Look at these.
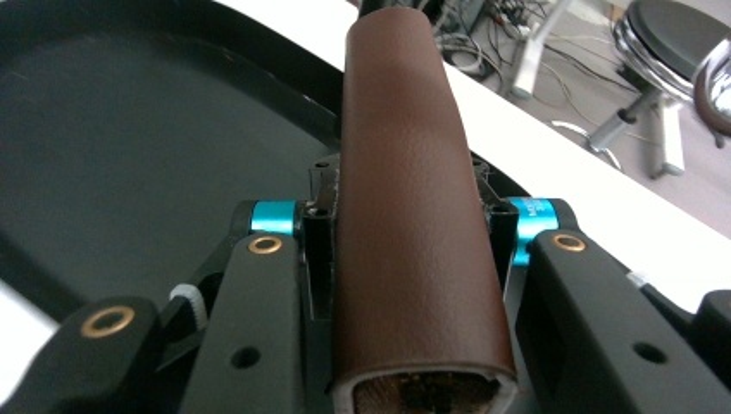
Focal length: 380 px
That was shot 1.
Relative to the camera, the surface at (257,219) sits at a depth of 3.6 inches.
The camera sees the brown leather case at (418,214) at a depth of 3.1 inches.
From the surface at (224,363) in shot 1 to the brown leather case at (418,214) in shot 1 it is 1.8 inches.
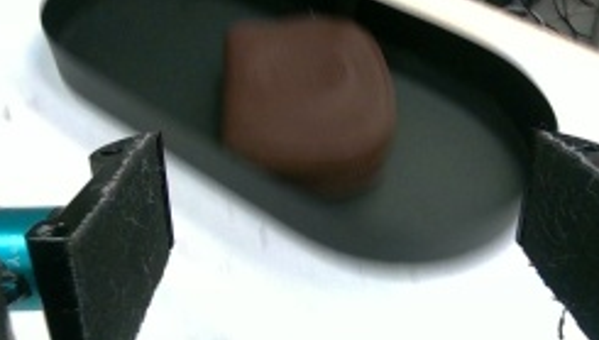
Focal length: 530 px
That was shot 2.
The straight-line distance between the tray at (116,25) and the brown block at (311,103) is 6.4 inches.
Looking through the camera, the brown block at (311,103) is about 9.7 inches away.
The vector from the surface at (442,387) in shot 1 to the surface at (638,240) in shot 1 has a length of 8.2 inches.
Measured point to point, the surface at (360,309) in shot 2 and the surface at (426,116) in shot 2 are 4.9 inches apart.
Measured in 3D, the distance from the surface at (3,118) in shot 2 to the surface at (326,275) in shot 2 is 7.4 inches.
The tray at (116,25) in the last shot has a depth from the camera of 13.3 inches.
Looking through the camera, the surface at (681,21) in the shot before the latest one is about 28.3 inches away.
